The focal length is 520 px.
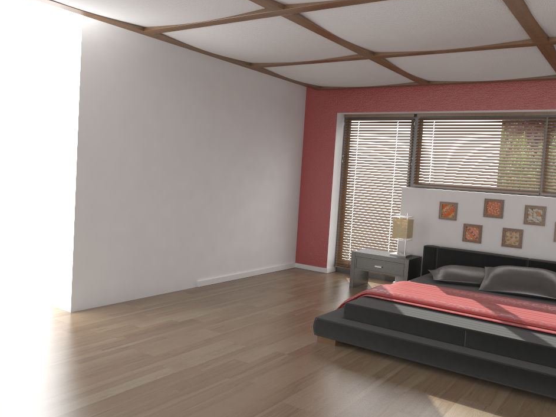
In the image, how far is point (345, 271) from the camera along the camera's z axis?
6970 mm

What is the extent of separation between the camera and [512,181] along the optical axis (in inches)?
225

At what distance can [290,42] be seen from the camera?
4223 millimetres

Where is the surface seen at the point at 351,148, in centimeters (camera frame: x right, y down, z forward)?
(96, -78, 687)

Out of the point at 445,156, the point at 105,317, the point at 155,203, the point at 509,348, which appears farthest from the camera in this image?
the point at 445,156

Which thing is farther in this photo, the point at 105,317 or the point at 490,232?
the point at 490,232

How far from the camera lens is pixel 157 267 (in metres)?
5.17

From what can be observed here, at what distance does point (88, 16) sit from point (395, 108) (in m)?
3.70

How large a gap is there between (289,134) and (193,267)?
225 centimetres

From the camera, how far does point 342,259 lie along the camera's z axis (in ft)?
22.9

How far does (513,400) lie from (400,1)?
2508 mm

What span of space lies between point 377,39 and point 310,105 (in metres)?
3.05

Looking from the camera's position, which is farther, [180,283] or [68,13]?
[180,283]

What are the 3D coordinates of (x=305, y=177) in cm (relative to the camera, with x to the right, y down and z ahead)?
(37, -42, 707)

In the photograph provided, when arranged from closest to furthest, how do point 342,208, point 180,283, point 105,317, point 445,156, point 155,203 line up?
point 105,317
point 155,203
point 180,283
point 445,156
point 342,208

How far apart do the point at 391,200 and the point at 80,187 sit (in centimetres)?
375

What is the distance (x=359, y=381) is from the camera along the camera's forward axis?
330 cm

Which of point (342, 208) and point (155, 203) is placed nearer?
point (155, 203)

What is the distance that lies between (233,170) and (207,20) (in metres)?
2.31

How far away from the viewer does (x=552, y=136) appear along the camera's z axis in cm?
553

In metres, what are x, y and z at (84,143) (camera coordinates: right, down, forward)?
(-1.61, -0.55, 4.38)

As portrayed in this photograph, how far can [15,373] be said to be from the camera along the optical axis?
312 centimetres

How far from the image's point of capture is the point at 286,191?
687 centimetres
